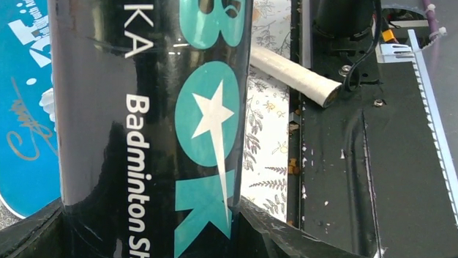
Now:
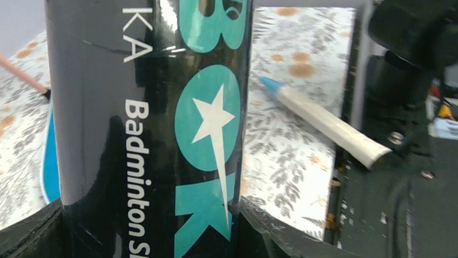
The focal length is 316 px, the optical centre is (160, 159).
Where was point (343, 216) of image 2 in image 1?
[304, 159]
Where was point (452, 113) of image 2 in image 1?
[396, 36]
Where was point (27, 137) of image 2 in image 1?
out of view
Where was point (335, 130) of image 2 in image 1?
[287, 73]
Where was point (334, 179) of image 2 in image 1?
[292, 123]
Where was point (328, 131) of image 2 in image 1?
[279, 75]
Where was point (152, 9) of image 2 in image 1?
moved
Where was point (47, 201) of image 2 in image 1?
[4, 202]
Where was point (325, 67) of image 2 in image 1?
[269, 7]
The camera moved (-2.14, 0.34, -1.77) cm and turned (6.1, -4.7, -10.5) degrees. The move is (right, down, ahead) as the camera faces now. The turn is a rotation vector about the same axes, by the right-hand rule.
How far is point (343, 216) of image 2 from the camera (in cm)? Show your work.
Same point in image 1: (304, 159)
Lens distortion: small
Corrected for the turn = (304, 159) rotated by (-6.1, 4.7, 10.5) degrees = (332, 224)
Disparity in x = 332 - 343 = -11 px
Pixels from centre = 332 - 160 = 172 px
Depth = (focal length * move right - pixels from centre * move ahead) / disparity = (316 * (-2.14) - 172 * (-1.77)) / (-11) = (-676.24 - (-304.44)) / (-11) = -371.8 / (-11) = 33.8 cm
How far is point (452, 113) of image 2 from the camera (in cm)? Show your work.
Same point in image 1: (396, 36)
Lens distortion: small
Corrected for the turn = (396, 36) rotated by (-6.1, 4.7, 10.5) degrees = (448, 115)
Disparity in x = 448 - 452 = -4 px, too small to triangulate
Depth: about 39.3 cm
